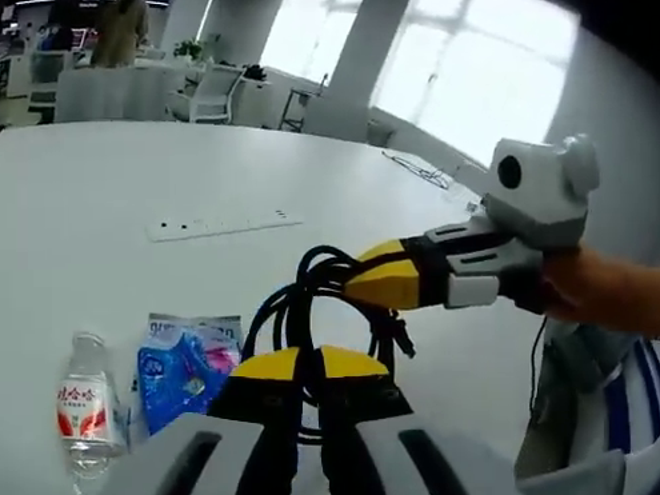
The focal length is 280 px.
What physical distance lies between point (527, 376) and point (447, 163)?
7.386 ft

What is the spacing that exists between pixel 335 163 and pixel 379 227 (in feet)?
1.37

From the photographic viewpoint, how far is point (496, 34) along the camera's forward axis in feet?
5.32

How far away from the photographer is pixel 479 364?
0.39m

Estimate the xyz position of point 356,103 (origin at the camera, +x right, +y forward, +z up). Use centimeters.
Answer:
(31.1, 276.2, 155.4)

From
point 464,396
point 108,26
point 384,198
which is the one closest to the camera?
point 464,396

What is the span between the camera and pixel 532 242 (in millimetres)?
149

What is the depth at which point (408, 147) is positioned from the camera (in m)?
2.52

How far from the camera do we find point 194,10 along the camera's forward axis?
346.3 centimetres

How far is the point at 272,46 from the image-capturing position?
11.514ft

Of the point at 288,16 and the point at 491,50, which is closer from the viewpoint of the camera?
the point at 491,50

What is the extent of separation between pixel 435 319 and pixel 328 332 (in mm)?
212

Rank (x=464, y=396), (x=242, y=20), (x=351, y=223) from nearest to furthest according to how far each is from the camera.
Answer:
1. (x=464, y=396)
2. (x=351, y=223)
3. (x=242, y=20)

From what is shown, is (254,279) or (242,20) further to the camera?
(242,20)

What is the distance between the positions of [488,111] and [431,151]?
679mm

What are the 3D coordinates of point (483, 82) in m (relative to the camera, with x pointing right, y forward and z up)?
(1.390, 1.886, 1.405)

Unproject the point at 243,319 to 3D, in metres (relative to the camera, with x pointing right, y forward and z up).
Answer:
(-0.102, 0.317, -0.087)

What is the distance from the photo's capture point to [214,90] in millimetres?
2033

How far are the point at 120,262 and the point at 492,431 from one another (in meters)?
0.56

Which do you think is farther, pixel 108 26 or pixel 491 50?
pixel 491 50

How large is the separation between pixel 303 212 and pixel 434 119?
7.573 feet

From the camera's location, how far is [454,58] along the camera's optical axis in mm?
1987

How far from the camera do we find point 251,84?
2.76m
